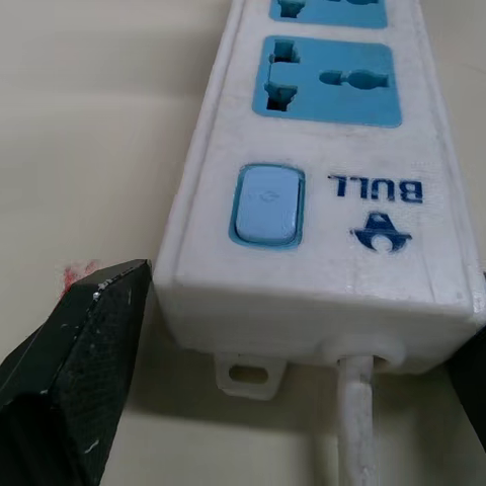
- width of the pale blue switch in scene (cm): 1.2
- the pale blue switch camera distance (cm): 7.5
